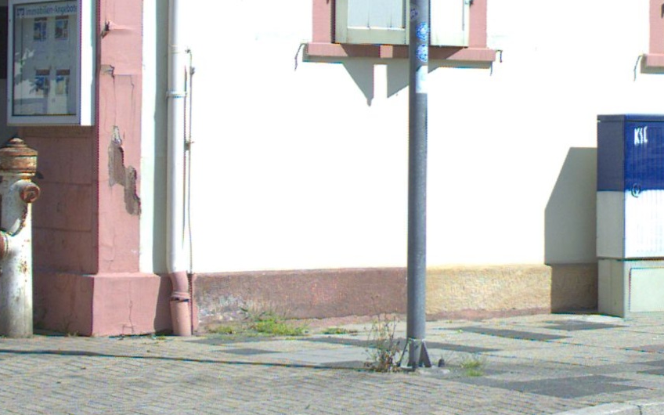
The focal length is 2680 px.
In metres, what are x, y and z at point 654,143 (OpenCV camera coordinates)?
(2.20, -0.43, 18.24)

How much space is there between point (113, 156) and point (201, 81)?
2.40ft

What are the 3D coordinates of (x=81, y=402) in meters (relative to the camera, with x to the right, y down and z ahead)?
(-1.27, 0.98, 13.69)

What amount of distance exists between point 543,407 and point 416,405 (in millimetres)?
643

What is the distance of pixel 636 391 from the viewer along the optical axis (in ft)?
47.3

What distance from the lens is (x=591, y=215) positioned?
18560mm

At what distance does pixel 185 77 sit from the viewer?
16.7 meters

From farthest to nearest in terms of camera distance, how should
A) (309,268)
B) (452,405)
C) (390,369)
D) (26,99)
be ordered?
(26,99) → (309,268) → (390,369) → (452,405)

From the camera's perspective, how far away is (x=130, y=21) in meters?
16.6

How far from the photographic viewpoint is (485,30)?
1793cm

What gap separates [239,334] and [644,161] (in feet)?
10.5

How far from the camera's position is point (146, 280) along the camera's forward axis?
1663 centimetres

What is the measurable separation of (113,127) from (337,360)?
86.7 inches

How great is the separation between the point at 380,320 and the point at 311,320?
0.58m

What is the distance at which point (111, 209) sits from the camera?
1662cm

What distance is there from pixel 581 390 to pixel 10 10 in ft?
26.0

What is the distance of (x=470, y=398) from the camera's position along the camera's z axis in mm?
13953

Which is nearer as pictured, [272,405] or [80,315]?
[272,405]

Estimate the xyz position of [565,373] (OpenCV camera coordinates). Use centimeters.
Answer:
(132, 93, 1517)

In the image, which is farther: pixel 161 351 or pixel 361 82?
pixel 361 82

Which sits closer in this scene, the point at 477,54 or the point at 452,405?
the point at 452,405

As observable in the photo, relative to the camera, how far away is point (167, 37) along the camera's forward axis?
16685 mm

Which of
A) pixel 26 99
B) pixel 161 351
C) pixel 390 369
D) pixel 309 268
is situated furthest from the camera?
pixel 26 99
